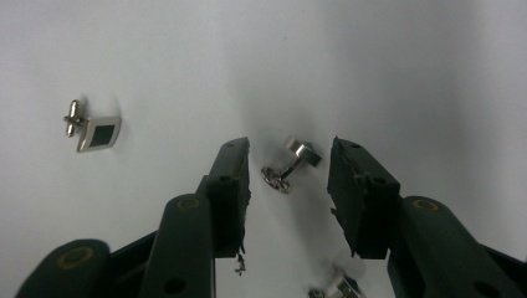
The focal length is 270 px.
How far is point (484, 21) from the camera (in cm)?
10.6
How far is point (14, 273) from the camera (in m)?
0.145
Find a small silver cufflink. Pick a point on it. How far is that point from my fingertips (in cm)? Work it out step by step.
Where the fingertips would meet: at (284, 164), depth ≈ 11.2 cm
Small silver cufflink: at (101, 128), depth ≈ 11.4 cm
Ahead = object depth - fingertip depth = 11.4 - 11.2 = 0.2 cm
Right of the fingertips ≈ -7.7 cm
Down from the fingertips ≈ -1.5 cm
Total distance = √(ahead² + right² + down²) = √(0.2² + (-7.7)² + (-1.5)²) = 7.8 cm
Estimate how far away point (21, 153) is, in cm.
12.8
